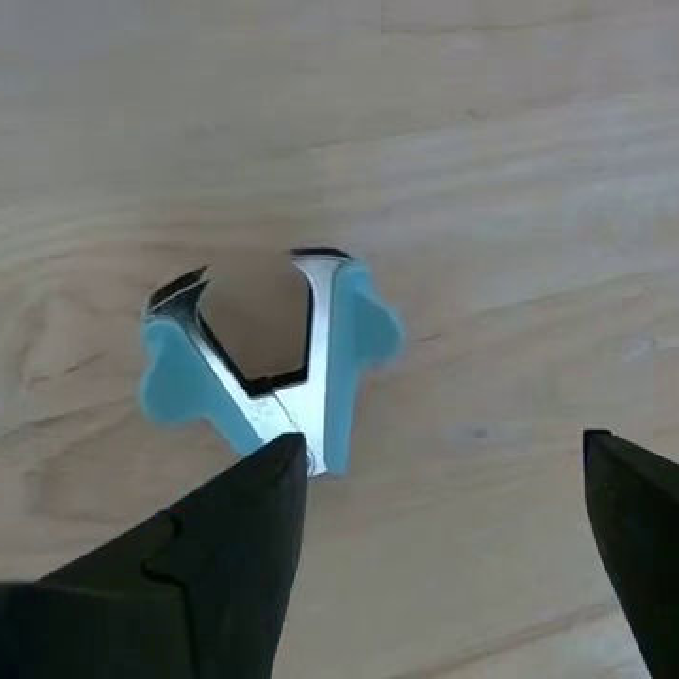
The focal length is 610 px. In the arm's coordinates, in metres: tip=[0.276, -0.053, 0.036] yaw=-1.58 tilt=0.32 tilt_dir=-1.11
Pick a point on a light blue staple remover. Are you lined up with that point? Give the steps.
Light blue staple remover: at (195, 387)
Going straight down, the gripper lands at: (377, 387)
Gap right in the picture ≈ -0.042 m
Gap up in the picture ≈ 0.010 m
Picture right, in the arm's axes = (cos(yaw), sin(yaw)) = (cos(-1.58), sin(-1.58)) = (-0.009, -1.000)
Picture up, in the arm's axes = (-sin(yaw), cos(yaw)) = (1.000, -0.009)
Move = gap right * picture right + gap up * picture up = -0.042 * (-0.009, -1.000) + 0.010 * (1.000, -0.009) = (0.010, 0.042) m
New position = tip + move = (0.276, -0.053) + (0.010, 0.042) = (0.286, -0.011) m
Distance to move = sqrt(0.010^2 + 0.042^2) = 0.043 m
Lined up (within 0.02 m)? 0.043 >= 0.02, so no
